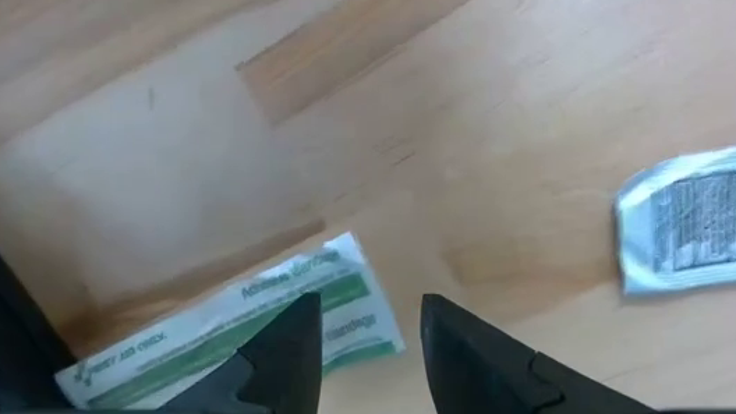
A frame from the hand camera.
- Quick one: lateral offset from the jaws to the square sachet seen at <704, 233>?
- right 7.5 cm
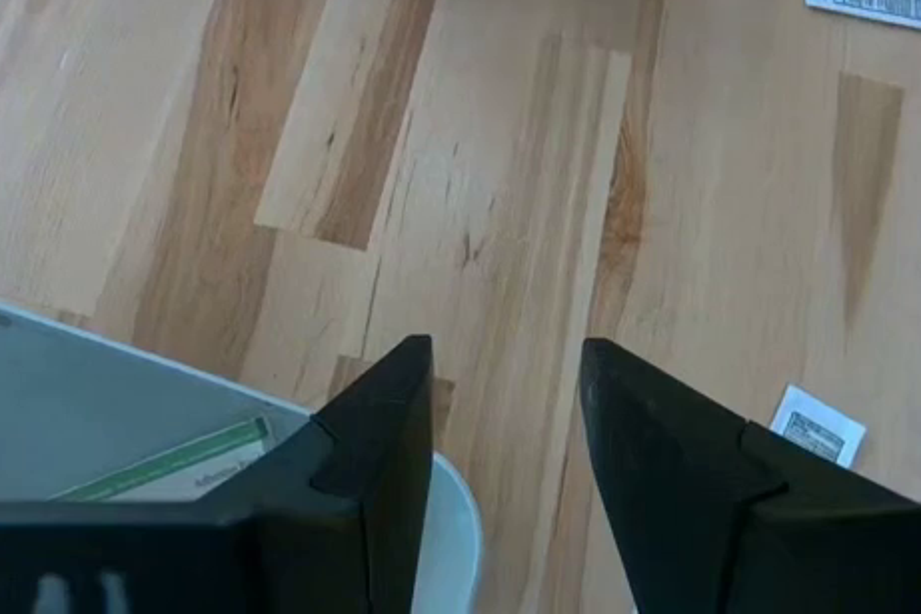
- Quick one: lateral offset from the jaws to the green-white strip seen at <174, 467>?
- left 10.7 cm
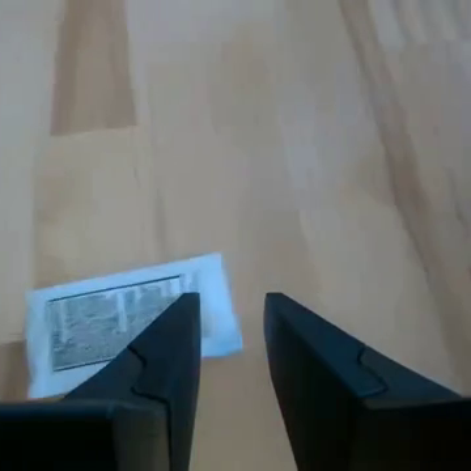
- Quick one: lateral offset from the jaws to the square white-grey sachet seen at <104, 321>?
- left 3.9 cm
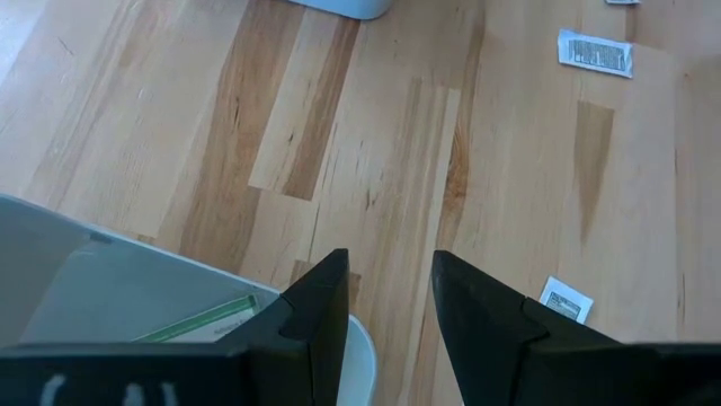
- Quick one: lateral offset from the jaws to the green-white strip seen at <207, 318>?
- left 10.4 cm
